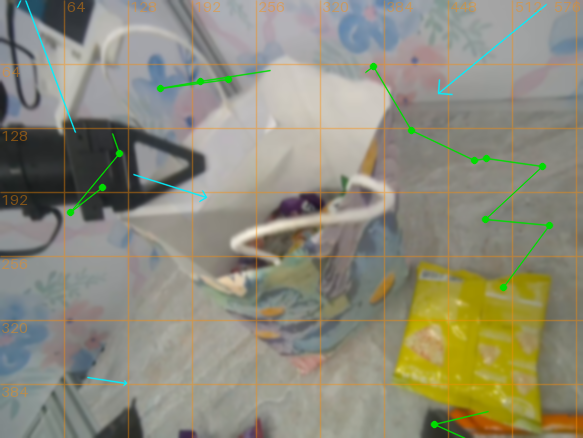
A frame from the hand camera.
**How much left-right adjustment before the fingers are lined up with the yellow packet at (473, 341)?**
I'd say 20.1 cm to the right.

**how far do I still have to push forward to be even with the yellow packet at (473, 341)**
It's 17.4 cm.

